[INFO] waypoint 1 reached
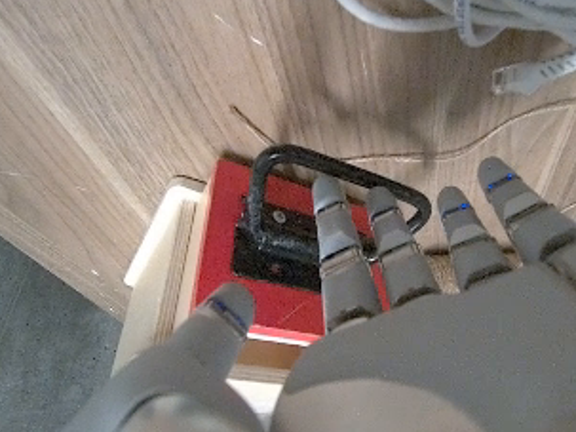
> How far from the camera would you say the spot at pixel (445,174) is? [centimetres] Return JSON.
{"estimate_cm": 26.6}
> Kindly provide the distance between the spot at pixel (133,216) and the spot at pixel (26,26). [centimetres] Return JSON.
{"estimate_cm": 14.0}
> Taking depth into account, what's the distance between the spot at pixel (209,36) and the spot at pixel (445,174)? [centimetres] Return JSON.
{"estimate_cm": 16.2}
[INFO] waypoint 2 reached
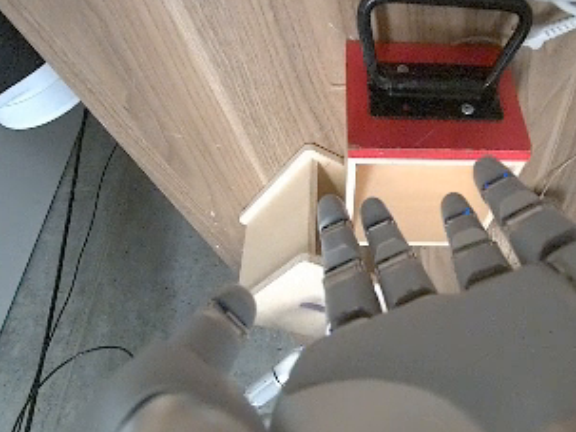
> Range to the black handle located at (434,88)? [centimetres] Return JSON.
{"estimate_cm": 26.2}
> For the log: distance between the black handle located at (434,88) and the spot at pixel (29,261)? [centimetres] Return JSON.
{"estimate_cm": 136.5}
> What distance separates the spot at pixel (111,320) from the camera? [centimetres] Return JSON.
{"estimate_cm": 122.8}
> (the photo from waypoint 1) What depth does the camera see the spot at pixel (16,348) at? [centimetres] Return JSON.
{"estimate_cm": 111.0}
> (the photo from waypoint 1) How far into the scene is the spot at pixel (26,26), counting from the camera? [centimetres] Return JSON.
{"estimate_cm": 20.8}
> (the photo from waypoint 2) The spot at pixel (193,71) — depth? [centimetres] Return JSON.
{"estimate_cm": 33.6}
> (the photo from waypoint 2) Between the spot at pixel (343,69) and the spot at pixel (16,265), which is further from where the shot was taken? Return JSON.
{"estimate": "spot at pixel (16,265)"}
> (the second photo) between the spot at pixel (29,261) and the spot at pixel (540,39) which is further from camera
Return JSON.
{"estimate": "spot at pixel (29,261)"}
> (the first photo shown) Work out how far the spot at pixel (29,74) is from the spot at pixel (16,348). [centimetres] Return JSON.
{"estimate_cm": 105.6}
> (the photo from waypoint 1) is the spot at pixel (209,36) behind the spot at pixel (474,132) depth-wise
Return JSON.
{"estimate": false}
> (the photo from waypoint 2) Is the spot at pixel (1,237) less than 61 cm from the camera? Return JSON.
{"estimate": false}
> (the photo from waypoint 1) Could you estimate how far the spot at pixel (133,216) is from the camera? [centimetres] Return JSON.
{"estimate_cm": 32.5}
